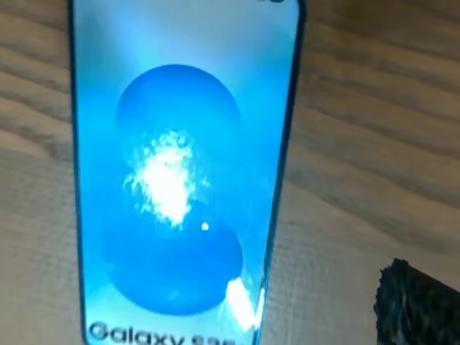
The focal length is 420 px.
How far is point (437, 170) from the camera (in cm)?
14.7
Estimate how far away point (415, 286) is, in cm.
8.2
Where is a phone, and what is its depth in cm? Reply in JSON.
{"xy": [184, 40], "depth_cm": 13.1}
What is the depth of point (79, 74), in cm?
13.9
